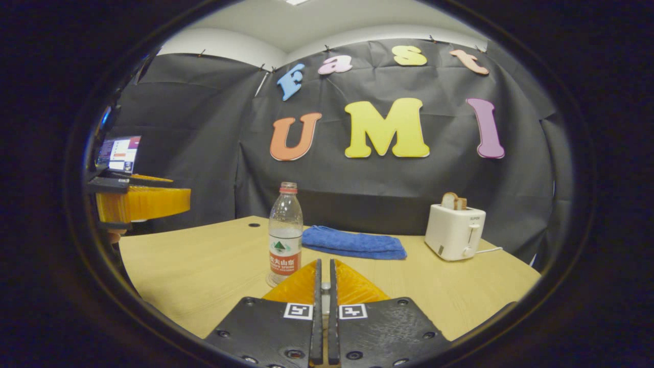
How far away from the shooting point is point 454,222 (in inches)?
12.90

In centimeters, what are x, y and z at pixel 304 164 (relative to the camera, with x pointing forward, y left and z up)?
(75.4, 12.0, 12.0)

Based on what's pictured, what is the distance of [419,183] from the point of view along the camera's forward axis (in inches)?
21.42

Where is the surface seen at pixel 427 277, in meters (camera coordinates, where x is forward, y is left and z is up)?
(0.280, -0.232, -0.241)

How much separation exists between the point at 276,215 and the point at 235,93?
3.974 ft

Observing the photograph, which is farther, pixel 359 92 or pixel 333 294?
pixel 359 92

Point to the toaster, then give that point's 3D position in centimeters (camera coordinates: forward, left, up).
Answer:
(454, 231), at (32.5, -32.9, -13.3)

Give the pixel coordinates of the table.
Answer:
(204,271)

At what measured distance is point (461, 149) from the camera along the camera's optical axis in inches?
17.96

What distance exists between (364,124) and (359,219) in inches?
17.96

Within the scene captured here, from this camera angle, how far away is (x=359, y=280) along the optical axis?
3.92 inches

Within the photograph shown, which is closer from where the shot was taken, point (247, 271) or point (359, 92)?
point (247, 271)

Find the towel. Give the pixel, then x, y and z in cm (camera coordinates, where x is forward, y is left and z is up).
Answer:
(352, 242), at (48.3, -7.2, -19.5)

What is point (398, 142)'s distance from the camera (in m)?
0.586

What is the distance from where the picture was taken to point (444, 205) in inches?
17.75

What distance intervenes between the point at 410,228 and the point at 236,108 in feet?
4.328

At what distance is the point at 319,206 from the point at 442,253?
52.3cm

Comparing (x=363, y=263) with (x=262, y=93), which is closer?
(x=363, y=263)

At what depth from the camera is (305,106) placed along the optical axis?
0.810 m

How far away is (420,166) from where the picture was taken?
0.543m
